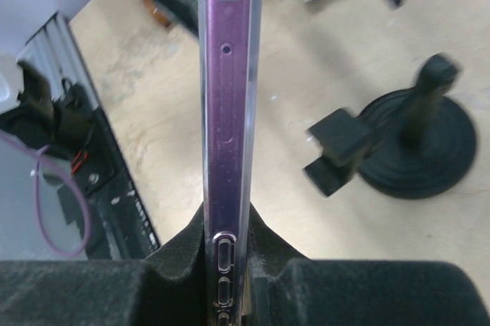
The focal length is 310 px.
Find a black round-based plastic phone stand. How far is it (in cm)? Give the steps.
Pixel: (419, 162)
Endpoints: (365, 180), (461, 107)
Size in pixels = √((461 − 365)² + (180 − 107)²) = 121 px
Actual size ≈ 10.9 cm
Depth = focal length × actual size ÷ size in pixels = 310 × 10.9 ÷ 121 = 27.9 cm
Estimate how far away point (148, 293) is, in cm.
3.9
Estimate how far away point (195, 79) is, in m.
0.434
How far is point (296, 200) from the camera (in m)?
0.343
